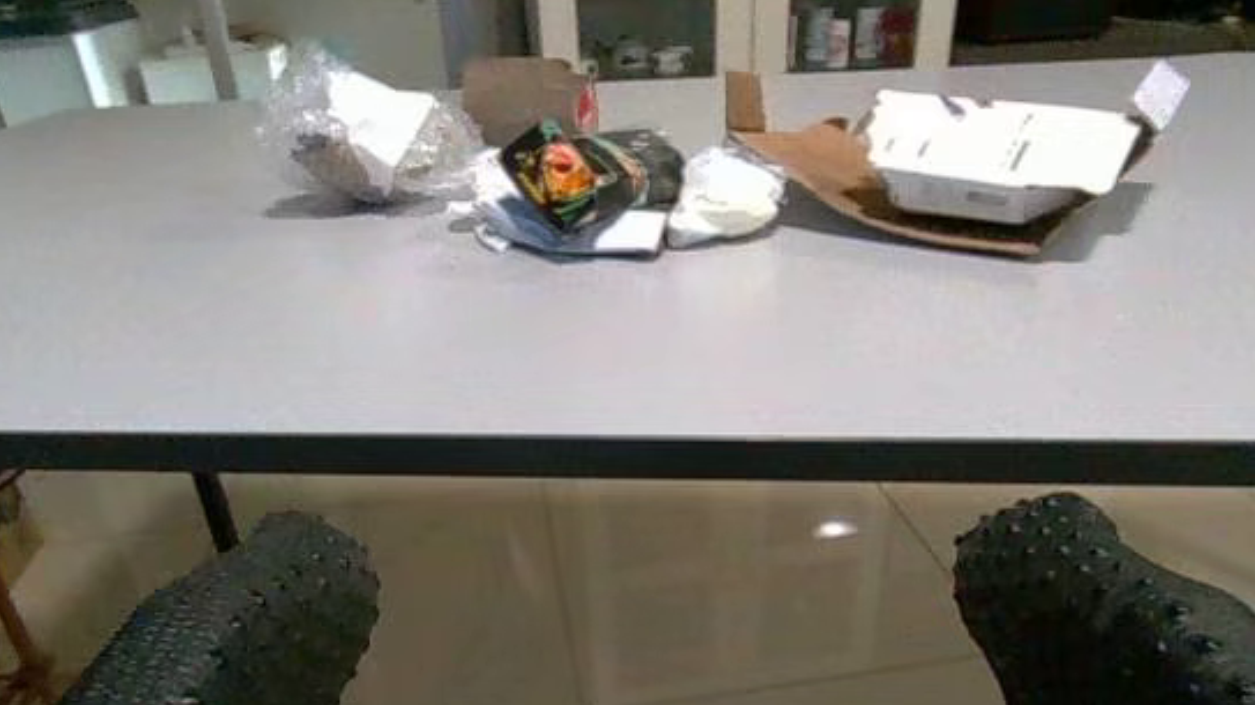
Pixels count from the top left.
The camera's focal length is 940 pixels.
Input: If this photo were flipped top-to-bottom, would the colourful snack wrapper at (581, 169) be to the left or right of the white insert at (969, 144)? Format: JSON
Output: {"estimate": "left"}
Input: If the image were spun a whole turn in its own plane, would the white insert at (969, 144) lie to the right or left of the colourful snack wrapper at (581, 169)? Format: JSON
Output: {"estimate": "right"}
